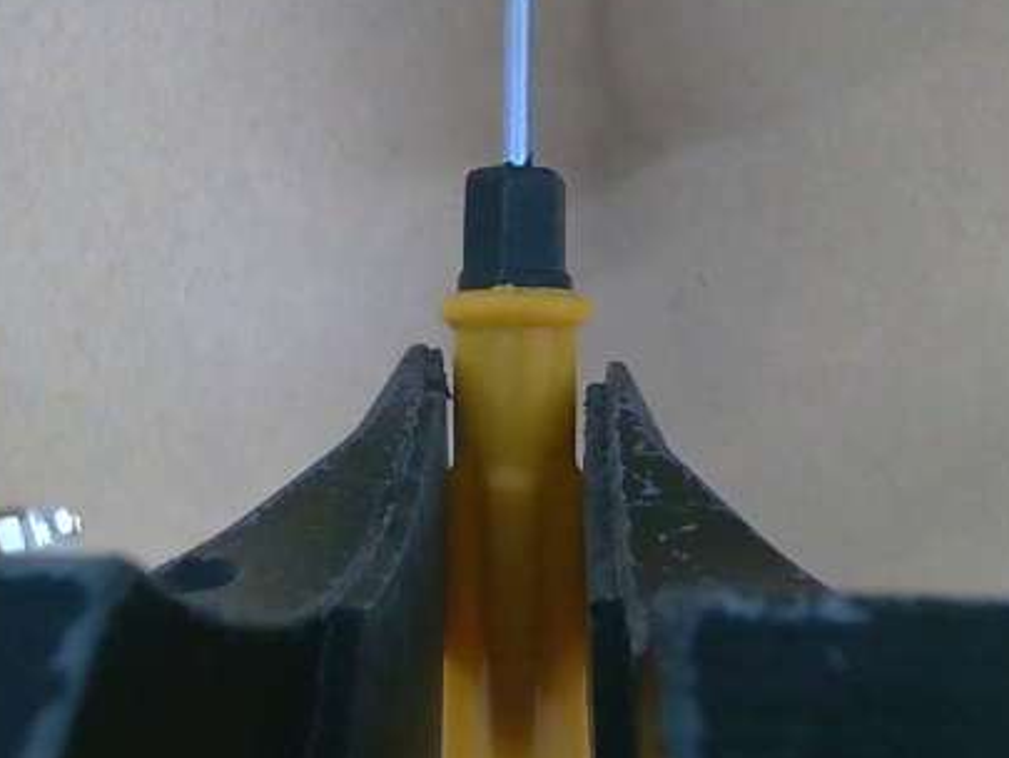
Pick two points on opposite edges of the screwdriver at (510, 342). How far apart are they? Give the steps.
Real span: about 1.4 cm
Opposite edges: (454, 343), (574, 342)
Apparent span = sqrt((574 - 454)^2 + (343 - 342)^2) = 120 px
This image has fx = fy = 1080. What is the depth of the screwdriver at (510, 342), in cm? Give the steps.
Distance = focal length * real span / apparent span = 1080 * 1.4 / 120 = 12.6 cm
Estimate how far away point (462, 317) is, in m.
0.127
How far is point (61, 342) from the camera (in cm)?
19.4
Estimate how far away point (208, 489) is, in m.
0.206
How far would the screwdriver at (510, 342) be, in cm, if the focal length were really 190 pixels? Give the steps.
Distance = focal length * real span / apparent span = 190 * 1.4 / 120 = 2.2 cm
